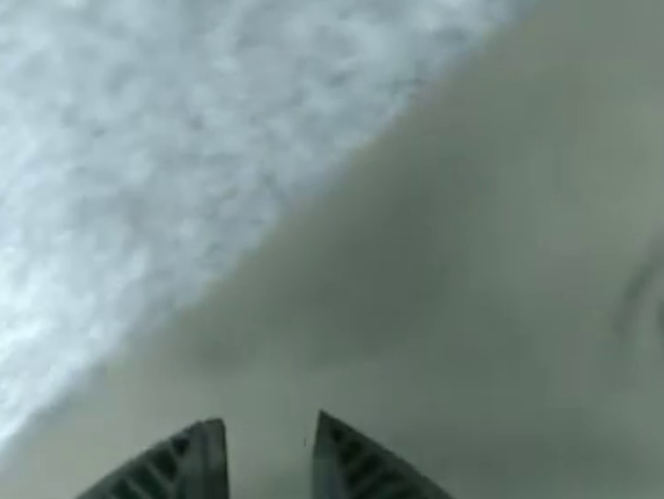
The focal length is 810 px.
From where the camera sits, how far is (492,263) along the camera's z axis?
0.144 metres

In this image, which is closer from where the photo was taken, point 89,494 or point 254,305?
point 89,494

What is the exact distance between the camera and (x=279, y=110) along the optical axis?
14.3 centimetres

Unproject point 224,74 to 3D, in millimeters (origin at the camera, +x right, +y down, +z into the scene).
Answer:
(-19, -30, 142)

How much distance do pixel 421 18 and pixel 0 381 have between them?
0.101 meters

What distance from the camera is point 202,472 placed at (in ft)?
0.378

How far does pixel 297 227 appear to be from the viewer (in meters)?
0.145

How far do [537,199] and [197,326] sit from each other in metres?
0.064

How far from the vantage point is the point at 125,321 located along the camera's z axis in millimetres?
148

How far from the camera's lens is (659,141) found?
143 millimetres

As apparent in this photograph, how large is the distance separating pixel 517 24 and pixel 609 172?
2.9 cm

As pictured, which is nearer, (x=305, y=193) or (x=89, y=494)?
(x=89, y=494)

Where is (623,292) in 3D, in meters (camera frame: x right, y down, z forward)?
(0.050, 0.008, 0.145)

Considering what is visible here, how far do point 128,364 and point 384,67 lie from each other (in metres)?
0.071

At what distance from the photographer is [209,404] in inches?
5.85

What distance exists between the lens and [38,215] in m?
0.145
